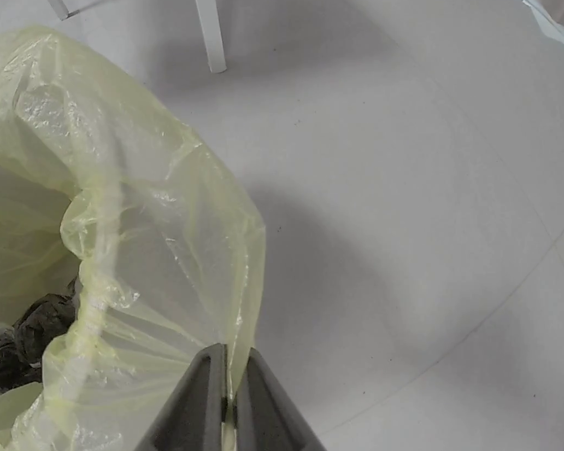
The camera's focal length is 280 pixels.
<question>Between the surface at x=322, y=244 and the surface at x=108, y=11, which is further from where the shot was taken?</question>
<answer>Looks like the surface at x=108, y=11.</answer>
<question>What is the distance between the camera and the surface at x=387, y=185? Answer in m.</question>
<answer>It's 0.363 m away.</answer>
<question>How much distance separates the camera from the surface at x=189, y=105? Answer in m.</question>
<answer>0.381 m from the camera.</answer>
